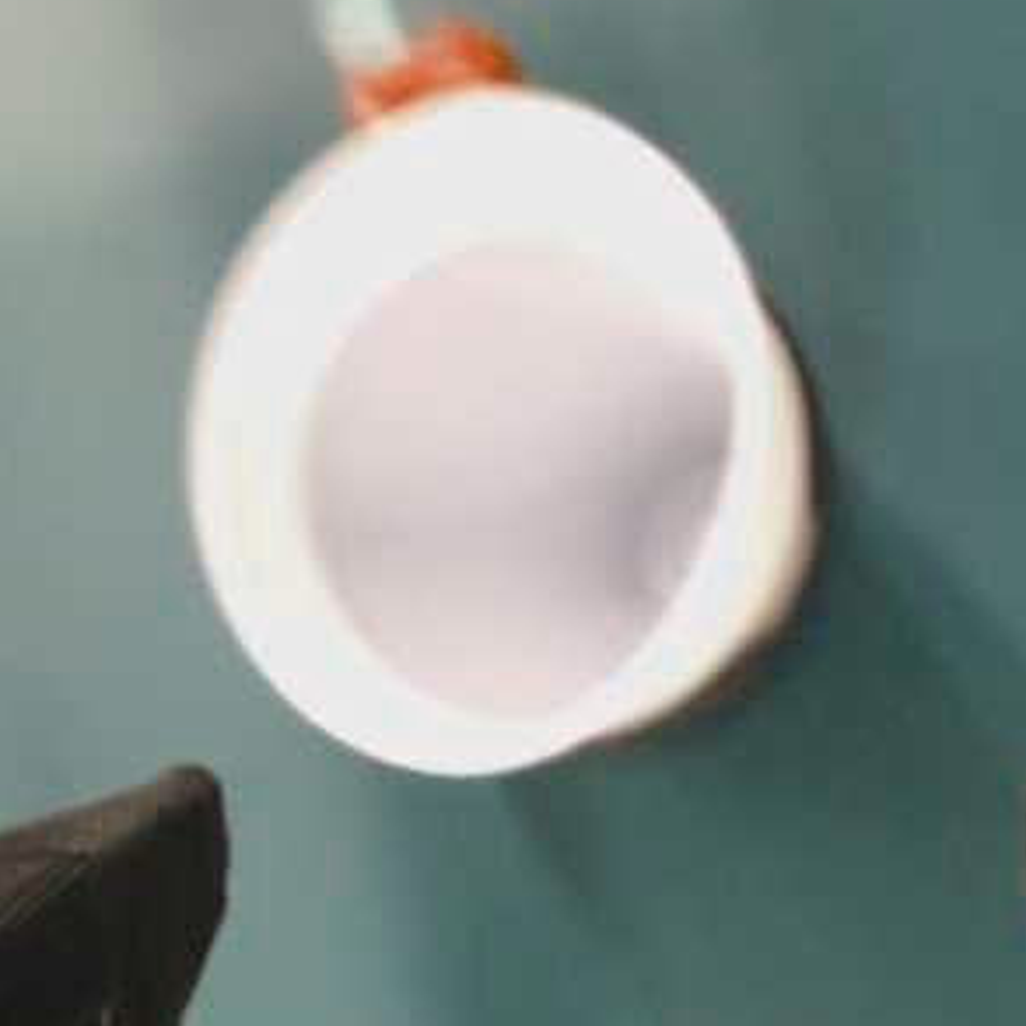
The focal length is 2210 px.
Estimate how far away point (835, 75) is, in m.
0.355
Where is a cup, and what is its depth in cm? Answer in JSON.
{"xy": [495, 428], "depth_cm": 31.1}
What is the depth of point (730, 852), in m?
0.353
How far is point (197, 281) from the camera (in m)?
0.362
